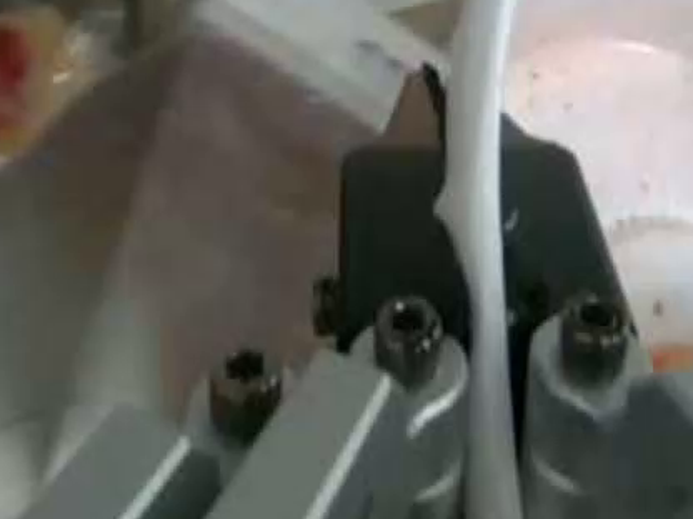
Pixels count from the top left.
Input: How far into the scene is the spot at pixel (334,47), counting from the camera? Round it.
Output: I'd estimate 0.30 meters.
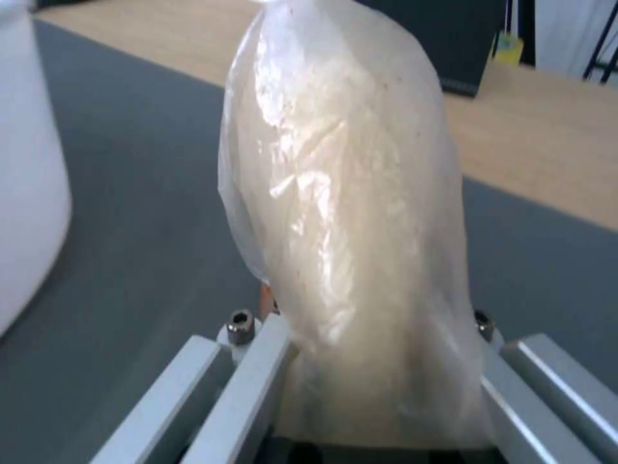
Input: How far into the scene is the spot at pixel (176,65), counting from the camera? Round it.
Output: I'd estimate 0.35 meters.
